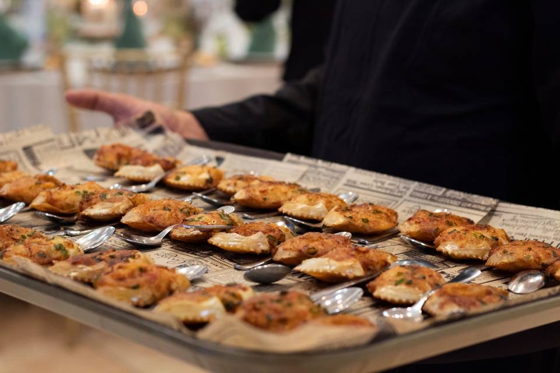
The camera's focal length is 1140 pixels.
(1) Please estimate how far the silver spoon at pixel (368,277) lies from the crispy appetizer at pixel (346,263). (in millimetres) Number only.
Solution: 21
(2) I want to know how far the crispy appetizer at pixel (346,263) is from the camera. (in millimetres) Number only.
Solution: 920
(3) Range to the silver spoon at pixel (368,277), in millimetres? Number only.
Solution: 921
